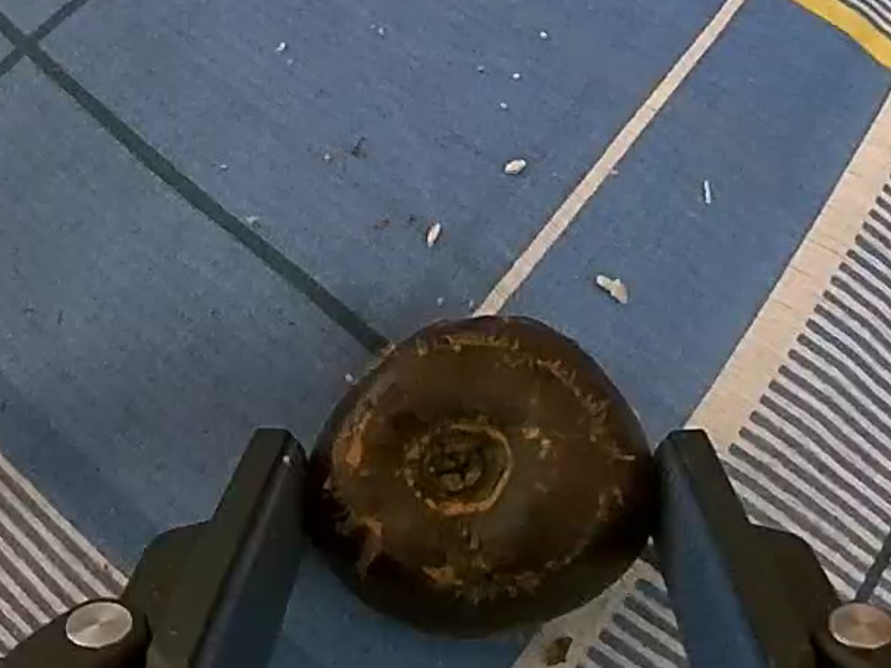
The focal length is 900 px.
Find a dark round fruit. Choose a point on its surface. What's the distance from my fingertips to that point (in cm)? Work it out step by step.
Where the fingertips would meet: pixel (483, 458), depth ≈ 12.9 cm
Dark round fruit: pixel (483, 480), depth ≈ 11.1 cm
Ahead = object depth - fingertip depth = 11.1 - 12.9 = -1.8 cm
Right of the fingertips ≈ 0.0 cm
Down from the fingertips ≈ -0.2 cm
Straight-line distance = sqrt(ahead^2 + right^2 + down^2) = sqrt((-1.8)^2 + 0.0^2 + (-0.2)^2) = 1.8 cm
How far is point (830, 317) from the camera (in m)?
0.15
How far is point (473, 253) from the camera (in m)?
0.14
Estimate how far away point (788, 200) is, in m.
0.15
